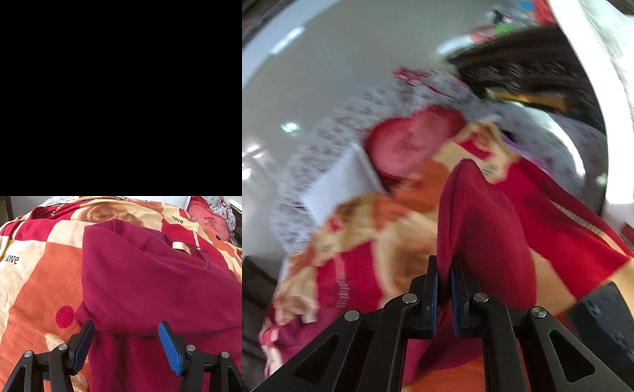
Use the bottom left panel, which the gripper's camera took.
1. Check whether the distance from the camera to the red cushion at (211,220) exceeds 100 cm.
a) Yes
b) No
b
2. Check whether the distance from the camera to the dark red sweater at (148,286) exceeds 7 cm.
a) Yes
b) No
a
3. Check whether the distance from the camera to pixel (46,355) exceeds 13 cm.
a) No
b) Yes
a
4. Check whether the distance from the camera to the beige neck label at (180,247) exceeds 60 cm.
a) Yes
b) No
b
5. Check whether the distance from the camera to pixel (59,327) exceeds 40 cm.
a) No
b) Yes
a
6. Check whether the distance from the camera to pixel (210,236) exceeds 65 cm.
a) No
b) Yes
a
